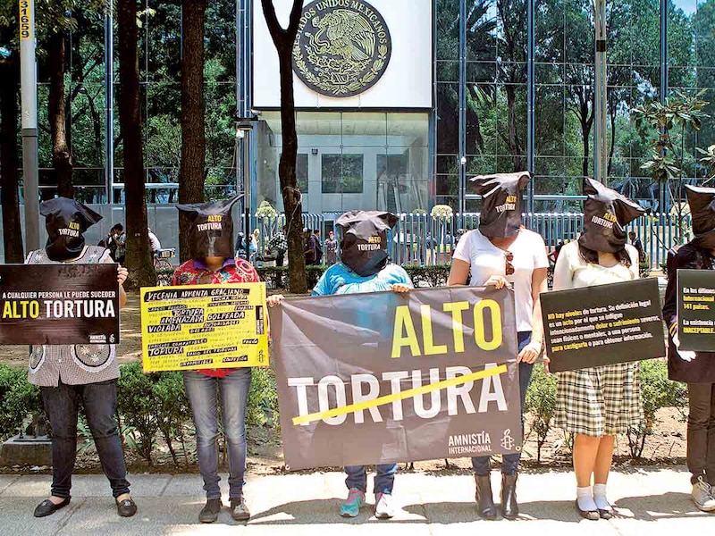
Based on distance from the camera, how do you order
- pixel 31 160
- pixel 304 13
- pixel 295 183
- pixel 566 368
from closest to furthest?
pixel 566 368
pixel 31 160
pixel 295 183
pixel 304 13

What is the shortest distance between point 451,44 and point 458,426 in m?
34.4

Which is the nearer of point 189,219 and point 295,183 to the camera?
point 189,219

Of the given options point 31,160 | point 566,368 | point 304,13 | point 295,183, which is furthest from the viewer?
point 304,13

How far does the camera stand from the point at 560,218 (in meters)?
27.6

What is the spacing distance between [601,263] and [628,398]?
35.0 inches

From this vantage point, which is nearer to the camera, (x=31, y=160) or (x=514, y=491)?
(x=514, y=491)

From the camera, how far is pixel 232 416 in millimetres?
5172

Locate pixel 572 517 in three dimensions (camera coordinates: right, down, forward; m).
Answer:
(1.41, 1.64, 5.25)

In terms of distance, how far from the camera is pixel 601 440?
5.21m

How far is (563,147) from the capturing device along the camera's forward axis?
37969 millimetres

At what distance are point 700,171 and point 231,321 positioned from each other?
3860 centimetres

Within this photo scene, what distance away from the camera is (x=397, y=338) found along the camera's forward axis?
530cm

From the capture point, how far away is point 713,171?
13.7 m

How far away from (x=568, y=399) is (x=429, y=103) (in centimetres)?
3270

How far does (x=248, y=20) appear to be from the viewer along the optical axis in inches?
1412

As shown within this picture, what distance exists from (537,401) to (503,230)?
5.99ft

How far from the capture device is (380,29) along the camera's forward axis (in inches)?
1435

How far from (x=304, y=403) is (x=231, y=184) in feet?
104

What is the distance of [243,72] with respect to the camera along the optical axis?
36.0 m

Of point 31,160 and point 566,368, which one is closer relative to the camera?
point 566,368

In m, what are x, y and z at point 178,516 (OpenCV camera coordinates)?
(-1.20, 1.66, 5.34)

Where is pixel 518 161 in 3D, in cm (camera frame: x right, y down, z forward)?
(760, -503, 3766)
